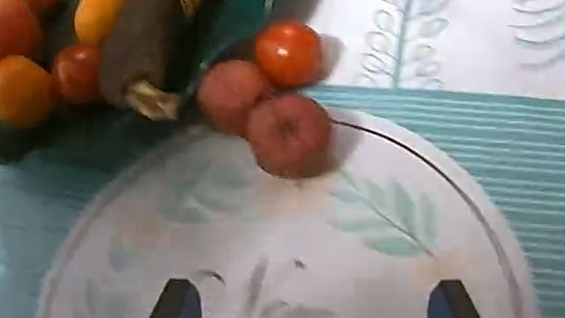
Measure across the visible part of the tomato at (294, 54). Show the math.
Real size ~ 2.8 cm
Opposite edges: (255, 57), (321, 52)
Size in the image = sqrt((321 - 255)**2 + (57 - 52)**2) = 66 px
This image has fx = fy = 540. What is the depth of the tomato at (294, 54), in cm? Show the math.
Distance = focal length * real size / size in the image = 540 * 2.8 / 66 = 22.9 cm
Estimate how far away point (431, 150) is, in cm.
20.8
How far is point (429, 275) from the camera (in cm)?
18.4
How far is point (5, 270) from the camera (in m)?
0.230
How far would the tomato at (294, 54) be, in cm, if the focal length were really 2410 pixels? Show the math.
Distance = focal length * real size / size in the image = 2410 * 2.8 / 66 = 102.2 cm
